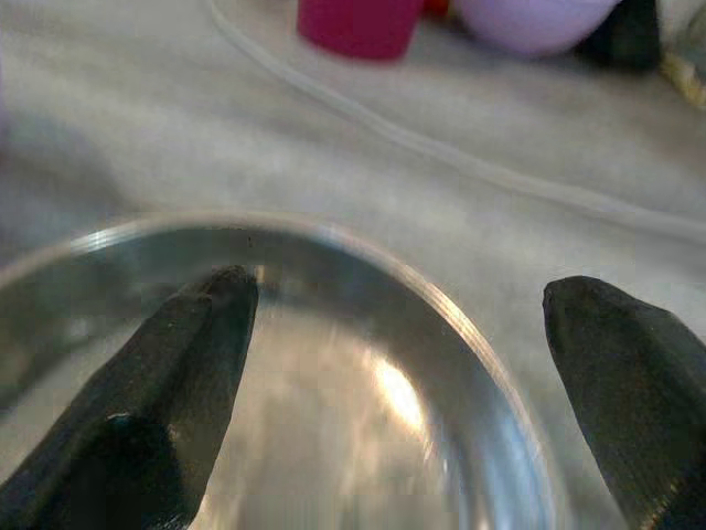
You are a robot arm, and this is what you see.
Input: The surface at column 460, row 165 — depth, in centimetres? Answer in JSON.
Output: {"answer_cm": 26.5}
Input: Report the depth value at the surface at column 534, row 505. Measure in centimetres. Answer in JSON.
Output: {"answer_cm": 12.7}
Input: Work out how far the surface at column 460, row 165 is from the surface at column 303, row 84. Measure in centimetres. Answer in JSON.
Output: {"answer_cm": 11.4}
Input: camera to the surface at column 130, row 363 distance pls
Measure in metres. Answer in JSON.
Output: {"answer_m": 0.062}
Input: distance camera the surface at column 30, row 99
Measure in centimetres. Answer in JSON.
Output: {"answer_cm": 21.7}
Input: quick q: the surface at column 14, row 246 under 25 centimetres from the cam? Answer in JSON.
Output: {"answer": true}
